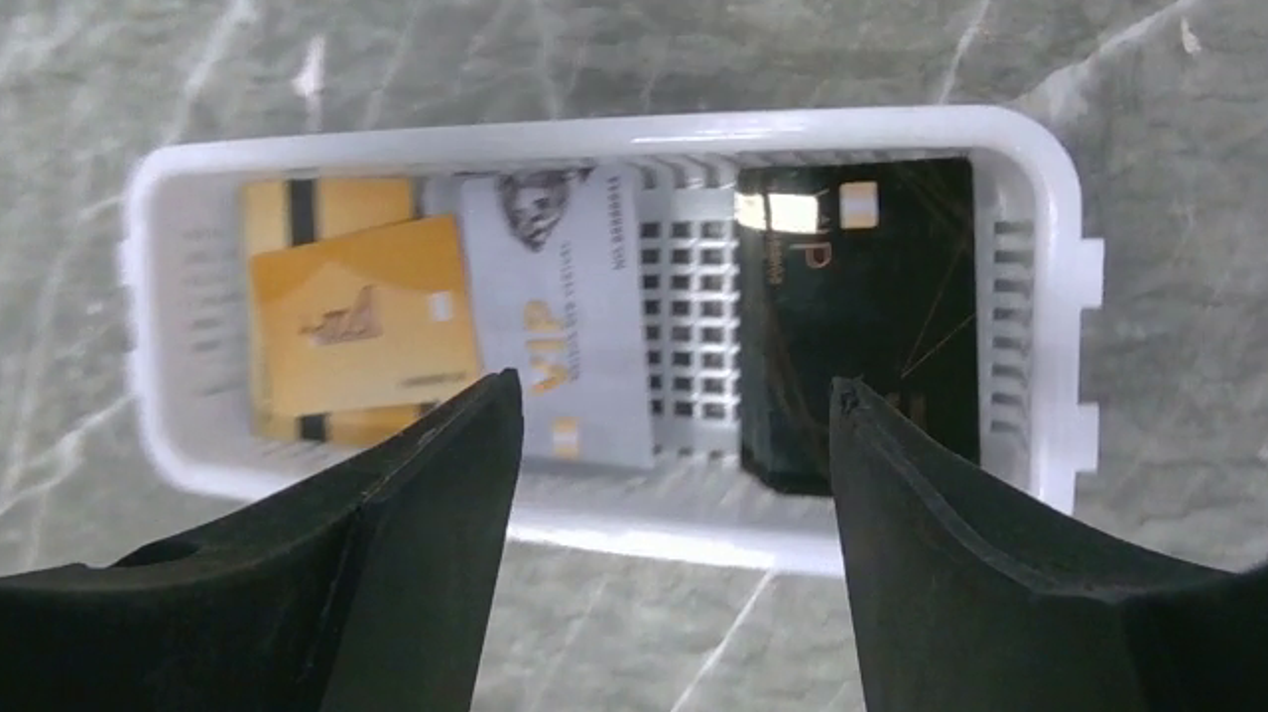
Question: Suppose you trimmed away the right half of the picture. Would most of the gold card at x=298, y=211 remain?
(A) yes
(B) no
Answer: (A) yes

Question: Which half of the photo, right or left, would you crop off to get rid of the gold card at x=298, y=211?
(A) right
(B) left
Answer: (B) left

